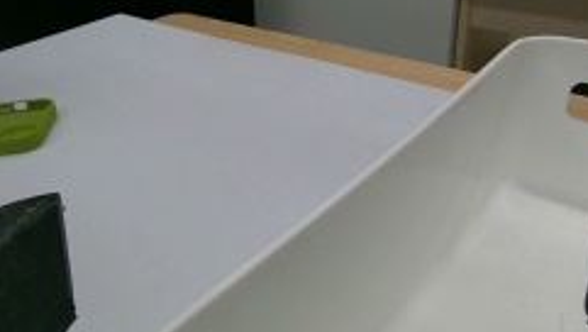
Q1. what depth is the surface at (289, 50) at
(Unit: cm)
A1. The camera is 61 cm from the surface at (289, 50).

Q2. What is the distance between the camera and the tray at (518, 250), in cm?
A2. It's 28 cm away.

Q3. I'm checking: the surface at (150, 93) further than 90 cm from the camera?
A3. no

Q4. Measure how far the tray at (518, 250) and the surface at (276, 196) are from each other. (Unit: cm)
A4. Roughly 14 cm.

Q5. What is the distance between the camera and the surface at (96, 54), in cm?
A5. 59 cm, roughly.

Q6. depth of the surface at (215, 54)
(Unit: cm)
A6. 57 cm.

